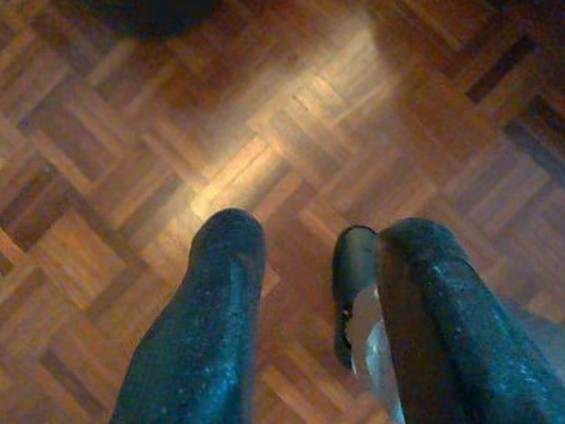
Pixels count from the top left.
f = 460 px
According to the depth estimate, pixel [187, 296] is 6.7 cm from the camera.
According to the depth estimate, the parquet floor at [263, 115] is 66.3 cm from the camera.
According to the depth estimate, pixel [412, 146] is 64.6 cm from the camera.
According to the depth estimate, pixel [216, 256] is 7.8 cm from the camera.
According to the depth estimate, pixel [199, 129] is 66.8 cm from the camera.
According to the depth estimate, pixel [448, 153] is 64.3 cm from the camera.
